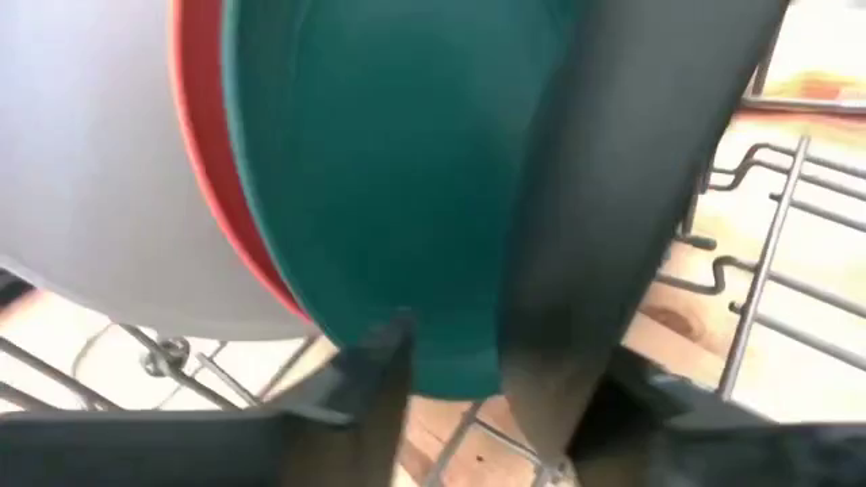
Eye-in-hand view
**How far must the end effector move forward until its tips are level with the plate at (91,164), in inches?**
1.3 inches along the approach axis.

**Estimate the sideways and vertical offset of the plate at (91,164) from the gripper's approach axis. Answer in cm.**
It's 11.4 centimetres left and 3.3 centimetres up in the gripper's frame.

